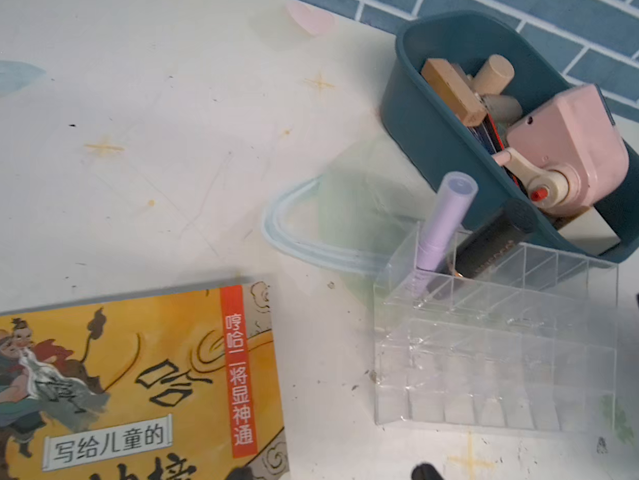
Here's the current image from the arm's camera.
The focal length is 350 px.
The lilac lipstick located at (441, 227) is at a depth of 18.7 centimetres.
The spot at pixel (57, 408) is at a depth of 16.6 centimetres.
The tall black lipstick located at (490, 249) is at a depth of 19.9 centimetres.
The spot at pixel (380, 81) is at a depth of 37.3 centimetres.
The spot at pixel (298, 1) is at a depth of 40.5 centimetres.
The spot at pixel (272, 49) is at a depth of 35.3 centimetres.
In camera coordinates, the spot at pixel (120, 179) has a depth of 24.6 centimetres.
